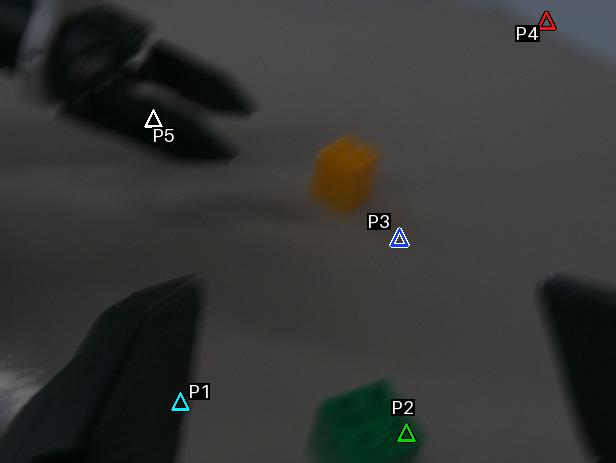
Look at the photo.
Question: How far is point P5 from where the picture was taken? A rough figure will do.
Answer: around 27 cm

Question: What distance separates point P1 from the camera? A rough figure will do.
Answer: around 9 cm

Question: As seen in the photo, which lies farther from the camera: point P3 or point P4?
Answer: point P4

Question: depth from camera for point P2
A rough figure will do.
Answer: around 19 cm

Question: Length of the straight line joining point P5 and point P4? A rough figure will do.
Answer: around 71 cm

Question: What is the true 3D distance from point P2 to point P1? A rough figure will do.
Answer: around 13 cm

